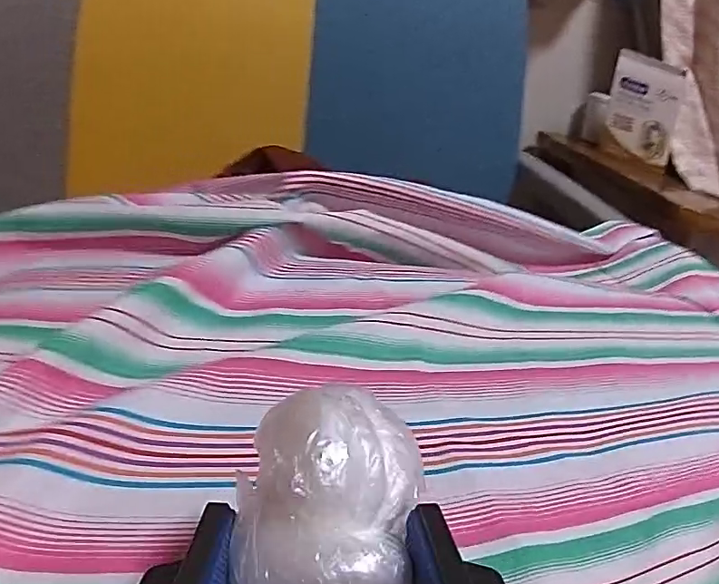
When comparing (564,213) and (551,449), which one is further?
(564,213)

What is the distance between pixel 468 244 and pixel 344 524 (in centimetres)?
41.0

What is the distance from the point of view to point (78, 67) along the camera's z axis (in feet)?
2.483

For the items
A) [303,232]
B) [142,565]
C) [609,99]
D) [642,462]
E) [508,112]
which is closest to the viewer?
[142,565]

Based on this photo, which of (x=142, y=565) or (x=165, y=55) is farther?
(x=165, y=55)

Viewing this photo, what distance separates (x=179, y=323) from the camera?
0.276 meters

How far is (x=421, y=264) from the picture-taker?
438mm

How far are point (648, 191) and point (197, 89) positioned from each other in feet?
2.485

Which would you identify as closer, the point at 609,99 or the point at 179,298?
the point at 179,298

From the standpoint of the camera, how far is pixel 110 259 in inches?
13.17

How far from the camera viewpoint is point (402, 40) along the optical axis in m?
0.844

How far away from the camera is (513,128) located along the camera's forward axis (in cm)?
91.7

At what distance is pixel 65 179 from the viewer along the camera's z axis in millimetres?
796

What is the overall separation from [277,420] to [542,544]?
13.3 cm

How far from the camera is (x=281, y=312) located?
0.314 metres

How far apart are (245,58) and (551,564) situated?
81.4 centimetres

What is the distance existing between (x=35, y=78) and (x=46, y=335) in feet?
2.355

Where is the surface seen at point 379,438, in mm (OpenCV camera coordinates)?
(4, 31, 115)

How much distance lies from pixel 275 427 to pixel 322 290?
0.757ft

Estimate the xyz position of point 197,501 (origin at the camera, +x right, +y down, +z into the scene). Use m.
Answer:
(-0.058, 0.074, 0.182)

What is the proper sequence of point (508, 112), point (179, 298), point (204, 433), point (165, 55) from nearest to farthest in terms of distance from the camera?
point (204, 433), point (179, 298), point (165, 55), point (508, 112)

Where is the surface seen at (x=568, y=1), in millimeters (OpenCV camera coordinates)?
(488, -689, 1108)

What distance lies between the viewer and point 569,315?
37.6 centimetres
